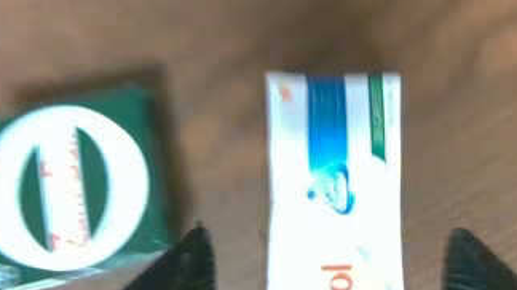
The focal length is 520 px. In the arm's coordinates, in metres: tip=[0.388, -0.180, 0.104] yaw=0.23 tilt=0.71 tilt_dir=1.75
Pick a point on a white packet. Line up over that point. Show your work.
White packet: at (335, 284)
Where the gripper would land: (317, 252)
Gap right in the picture ≈ 0.006 m
Gap up in the picture ≈ -0.010 m
Picture right, in the arm's axes = (cos(yaw), sin(yaw)) = (cos(0.23), sin(0.23)) = (0.974, 0.228)
Picture up, in the arm's axes = (-sin(yaw), cos(yaw)) = (-0.228, 0.974)
Move = gap right × picture right + gap up × picture up = 0.006 × (0.974, 0.228) + (-0.010) × (-0.228, 0.974) = (0.008, -0.008) m
Goal = tip + move = (0.388, -0.180) + (0.008, -0.008) = (0.396, -0.188) m
Length of the move = √(0.008² + (-0.008)²) = 0.011 m
Lined up already (within 0.02 m)? 0.011 < 0.02, so yes
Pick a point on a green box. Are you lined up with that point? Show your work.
Green box: at (69, 201)
Where the gripper would land: (317, 252)
Gap right in the picture ≈ -0.088 m
Gap up in the picture ≈ 0.015 m
Picture right, in the arm's axes = (cos(yaw), sin(yaw)) = (cos(0.23), sin(0.23)) = (0.974, 0.228)
Picture up, in the arm's axes = (-sin(yaw), cos(yaw)) = (-0.228, 0.974)
Move = gap right × picture right + gap up × picture up = -0.088 × (0.974, 0.228) + 0.015 × (-0.228, 0.974) = (-0.089, -0.005) m
Goal = tip + move = (0.388, -0.180) + (-0.089, -0.005) = (0.299, -0.185) m
Length of the move = √((-0.089)² + (-0.005)²) = 0.089 m
Lined up (within 0.02 m)? 0.089 ≥ 0.02, so no
